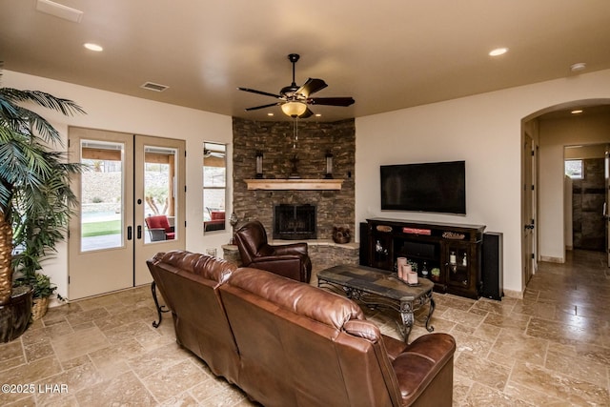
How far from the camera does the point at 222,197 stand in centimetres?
582

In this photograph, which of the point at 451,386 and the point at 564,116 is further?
the point at 564,116

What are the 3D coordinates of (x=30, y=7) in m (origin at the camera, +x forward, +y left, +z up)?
(2.32, 2.10, 1.50)

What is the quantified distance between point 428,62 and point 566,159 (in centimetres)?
657

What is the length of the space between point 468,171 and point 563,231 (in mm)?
3076

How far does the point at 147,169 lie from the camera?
4758 mm

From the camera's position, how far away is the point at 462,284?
13.8ft

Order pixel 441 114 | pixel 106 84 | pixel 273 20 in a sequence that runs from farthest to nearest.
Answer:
1. pixel 441 114
2. pixel 106 84
3. pixel 273 20

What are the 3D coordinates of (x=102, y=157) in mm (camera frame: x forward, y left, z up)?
(4316, 2879, 650)

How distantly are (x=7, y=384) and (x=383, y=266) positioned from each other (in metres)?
4.56

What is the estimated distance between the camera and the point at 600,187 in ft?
23.3

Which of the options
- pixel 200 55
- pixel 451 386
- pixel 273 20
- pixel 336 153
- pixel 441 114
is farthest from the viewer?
pixel 336 153

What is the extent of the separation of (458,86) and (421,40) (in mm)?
1594

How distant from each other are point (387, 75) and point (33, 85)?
4311mm

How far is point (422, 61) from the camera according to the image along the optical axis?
3.30 meters

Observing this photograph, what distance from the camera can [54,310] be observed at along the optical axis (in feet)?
12.5

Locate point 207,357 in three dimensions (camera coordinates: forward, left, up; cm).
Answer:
(239, 77, -122)

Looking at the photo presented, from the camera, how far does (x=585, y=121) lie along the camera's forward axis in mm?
5684

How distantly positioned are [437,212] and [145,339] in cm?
428

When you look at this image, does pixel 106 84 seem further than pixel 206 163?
No

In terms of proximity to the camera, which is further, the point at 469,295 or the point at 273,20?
the point at 469,295

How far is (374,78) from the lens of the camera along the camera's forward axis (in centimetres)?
382

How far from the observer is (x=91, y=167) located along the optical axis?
13.8 ft
